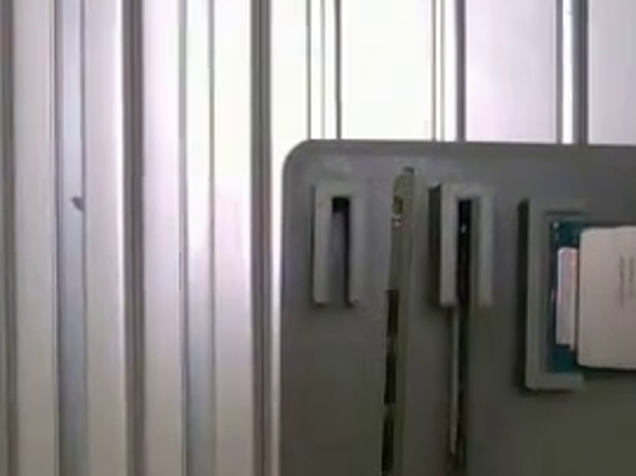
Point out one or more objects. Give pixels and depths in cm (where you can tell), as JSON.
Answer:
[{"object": "slatted table", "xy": [102, 241], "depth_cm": 29.4}, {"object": "ram", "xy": [399, 385]}, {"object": "processor", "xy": [632, 300], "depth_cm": 27.3}]

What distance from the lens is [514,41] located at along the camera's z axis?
29.9 cm

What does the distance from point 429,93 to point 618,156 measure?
2.43 inches

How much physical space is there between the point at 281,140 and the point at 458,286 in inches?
2.92

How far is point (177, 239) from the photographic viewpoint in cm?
29.5

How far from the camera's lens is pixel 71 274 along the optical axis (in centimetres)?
29.5

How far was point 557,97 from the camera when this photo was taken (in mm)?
299

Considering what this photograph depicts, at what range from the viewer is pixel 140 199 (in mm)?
296

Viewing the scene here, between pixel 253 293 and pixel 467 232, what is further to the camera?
pixel 253 293

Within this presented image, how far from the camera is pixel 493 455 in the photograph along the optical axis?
282mm

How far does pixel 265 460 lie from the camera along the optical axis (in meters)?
0.290

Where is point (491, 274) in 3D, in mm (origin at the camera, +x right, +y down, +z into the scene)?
(49, 11, 262)

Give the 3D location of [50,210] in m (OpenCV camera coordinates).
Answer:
(-0.085, -0.008, 0.294)

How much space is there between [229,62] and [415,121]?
6.2 centimetres

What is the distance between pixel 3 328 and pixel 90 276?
0.032 meters

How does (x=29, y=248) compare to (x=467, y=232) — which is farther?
(x=29, y=248)

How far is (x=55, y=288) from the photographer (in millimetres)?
294
